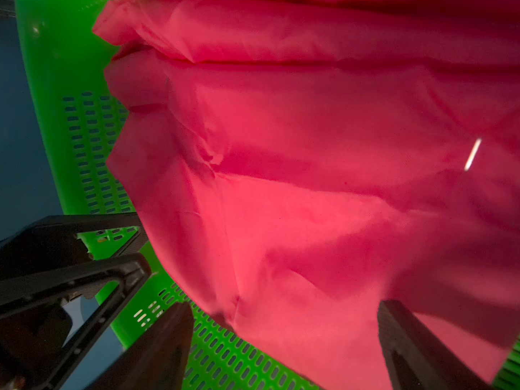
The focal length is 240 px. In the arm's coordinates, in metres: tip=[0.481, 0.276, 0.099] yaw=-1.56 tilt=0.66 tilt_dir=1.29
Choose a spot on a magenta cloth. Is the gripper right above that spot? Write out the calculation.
Magenta cloth: at (313, 98)
Where the gripper would land: (316, 281)
Error right in the image ≈ -0.001 m
Error up in the image ≈ 0.080 m
Image right, in the arm's axes = (cos(yaw), sin(yaw)) = (cos(-1.56), sin(-1.56)) = (0.011, -1.000)
Image up, in the arm's axes = (-sin(yaw), cos(yaw)) = (1.000, 0.011)
Move = error right * image right + error up * image up = -0.001 * (0.011, -1.000) + 0.080 * (1.000, 0.011) = (0.080, 0.002) m
Target = tip + move = (0.481, 0.276) + (0.080, 0.002) = (0.561, 0.278) m
Length of the move = sqrt(0.080^2 + 0.002^2) = 0.080 m
Lined up (within 0.02 m)? 0.080 >= 0.02, so no
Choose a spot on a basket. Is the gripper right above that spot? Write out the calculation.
Basket: at (234, 376)
Where the gripper would land: (316, 281)
Error right in the image ≈ -0.056 m
Error up in the image ≈ -0.093 m
Image right, in the arm's axes = (cos(yaw), sin(yaw)) = (cos(-1.56), sin(-1.56)) = (0.011, -1.000)
Image up, in the arm's axes = (-sin(yaw), cos(yaw)) = (1.000, 0.011)
Move = error right * image right + error up * image up = -0.056 * (0.011, -1.000) + (-0.093) * (1.000, 0.011) = (-0.094, 0.055) m
Target = tip + move = (0.481, 0.276) + (-0.094, 0.055) = (0.387, 0.331) m
Length of the move = sqrt((-0.094)^2 + 0.055^2) = 0.109 m
Lined up (within 0.02 m)? 0.109 >= 0.02, so no
